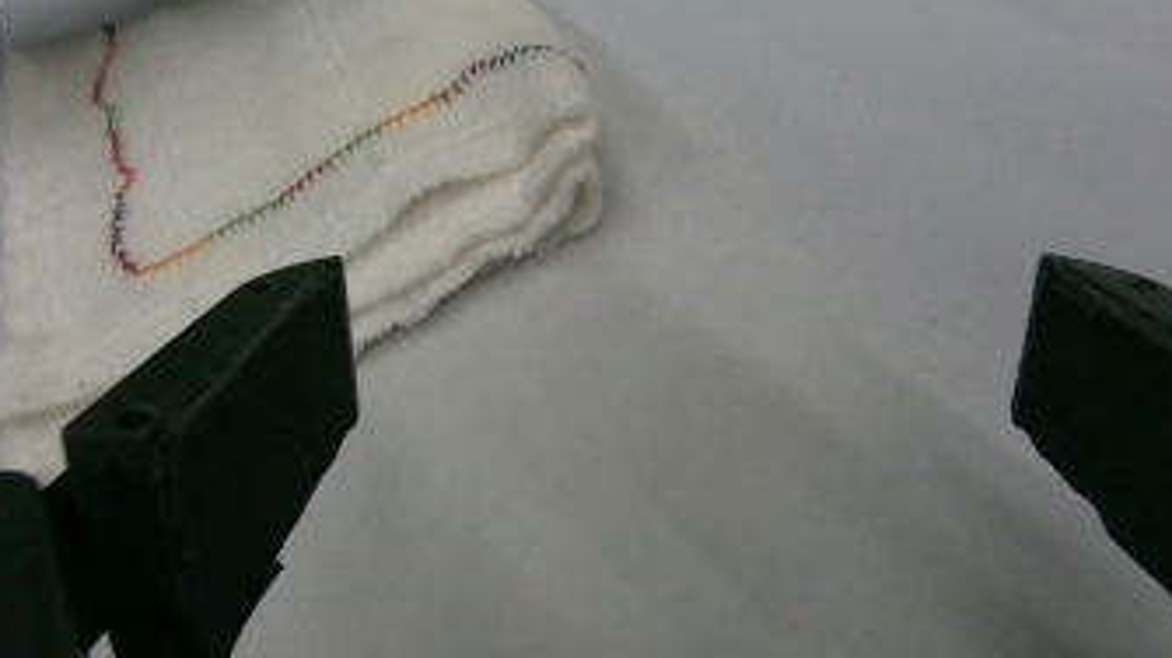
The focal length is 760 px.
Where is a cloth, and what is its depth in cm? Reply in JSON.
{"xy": [341, 110], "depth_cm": 17.4}
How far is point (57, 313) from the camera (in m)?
0.16
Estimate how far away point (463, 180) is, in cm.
15.4
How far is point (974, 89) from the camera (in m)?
0.16
